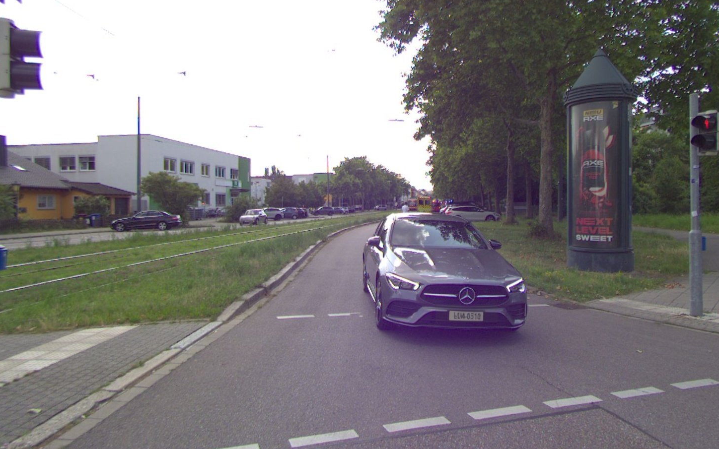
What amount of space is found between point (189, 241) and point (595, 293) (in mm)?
16500

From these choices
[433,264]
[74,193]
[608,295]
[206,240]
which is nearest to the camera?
[433,264]

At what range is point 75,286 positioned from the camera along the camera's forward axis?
941 cm

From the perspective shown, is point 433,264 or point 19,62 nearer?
point 19,62

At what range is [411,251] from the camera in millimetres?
6344

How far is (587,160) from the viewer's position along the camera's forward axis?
39.4 feet

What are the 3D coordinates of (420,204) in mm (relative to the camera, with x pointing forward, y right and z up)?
(74186, 9235, 3011)

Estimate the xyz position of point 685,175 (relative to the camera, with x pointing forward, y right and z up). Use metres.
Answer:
(43.60, 28.81, 4.22)

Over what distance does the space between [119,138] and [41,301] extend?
172 ft

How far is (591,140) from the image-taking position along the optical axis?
38.8 ft

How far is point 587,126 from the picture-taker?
11.9m

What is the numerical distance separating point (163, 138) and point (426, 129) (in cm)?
3960

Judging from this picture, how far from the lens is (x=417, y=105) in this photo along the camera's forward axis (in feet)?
74.8

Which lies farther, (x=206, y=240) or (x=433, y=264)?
(x=206, y=240)

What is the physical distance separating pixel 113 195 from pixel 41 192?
6.29 metres

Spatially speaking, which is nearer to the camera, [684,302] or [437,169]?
[684,302]

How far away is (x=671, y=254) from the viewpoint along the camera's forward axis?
14866 mm

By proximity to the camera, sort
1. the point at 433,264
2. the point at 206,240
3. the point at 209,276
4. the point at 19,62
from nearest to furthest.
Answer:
the point at 19,62
the point at 433,264
the point at 209,276
the point at 206,240

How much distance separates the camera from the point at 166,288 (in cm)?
861

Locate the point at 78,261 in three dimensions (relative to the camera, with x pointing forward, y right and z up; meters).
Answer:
(13.97, -7.95, -1.01)

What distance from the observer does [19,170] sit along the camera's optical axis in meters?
43.2

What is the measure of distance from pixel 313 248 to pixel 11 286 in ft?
27.8

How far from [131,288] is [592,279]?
28.2 feet
